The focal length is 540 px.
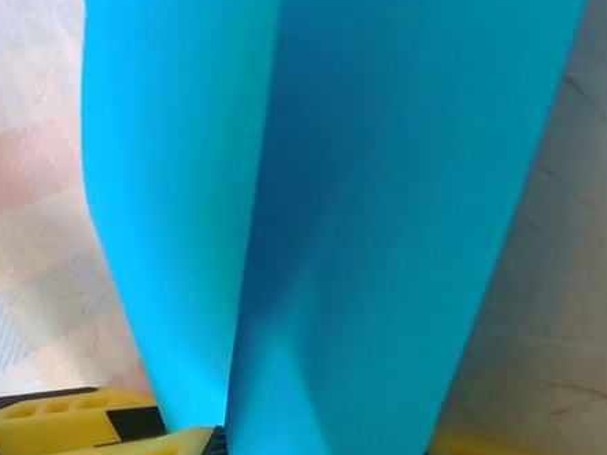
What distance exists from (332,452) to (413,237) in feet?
0.157

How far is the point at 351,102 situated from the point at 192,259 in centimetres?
5.1

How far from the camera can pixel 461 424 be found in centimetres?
8.7

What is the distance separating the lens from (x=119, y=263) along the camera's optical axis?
0.424ft

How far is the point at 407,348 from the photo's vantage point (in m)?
0.076

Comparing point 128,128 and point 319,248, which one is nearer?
point 319,248

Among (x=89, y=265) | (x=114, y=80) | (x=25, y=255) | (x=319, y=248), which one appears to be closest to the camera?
(x=319, y=248)

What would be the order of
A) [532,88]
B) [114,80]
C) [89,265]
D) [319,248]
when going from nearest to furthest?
[532,88] → [319,248] → [114,80] → [89,265]

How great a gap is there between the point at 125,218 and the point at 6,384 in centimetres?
38.6

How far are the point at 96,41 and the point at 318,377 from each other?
0.241 feet

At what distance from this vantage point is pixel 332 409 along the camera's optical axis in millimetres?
90

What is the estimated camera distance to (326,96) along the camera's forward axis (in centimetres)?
7.1

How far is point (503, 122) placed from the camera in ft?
0.190

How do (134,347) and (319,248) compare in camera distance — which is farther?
(134,347)

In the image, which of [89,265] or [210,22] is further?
[89,265]

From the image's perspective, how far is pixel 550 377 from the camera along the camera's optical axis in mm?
72

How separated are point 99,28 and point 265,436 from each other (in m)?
0.084

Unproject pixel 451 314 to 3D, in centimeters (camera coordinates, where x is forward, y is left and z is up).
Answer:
(7.0, -1.9, -1.1)

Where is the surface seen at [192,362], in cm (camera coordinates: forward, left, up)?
(12.3, 2.6, -3.1)

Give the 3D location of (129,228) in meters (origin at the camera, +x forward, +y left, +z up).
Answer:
(0.118, 0.038, 0.000)

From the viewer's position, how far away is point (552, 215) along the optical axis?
2.47 inches

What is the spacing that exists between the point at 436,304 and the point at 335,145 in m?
0.025

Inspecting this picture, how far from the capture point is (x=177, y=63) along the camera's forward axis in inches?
3.45
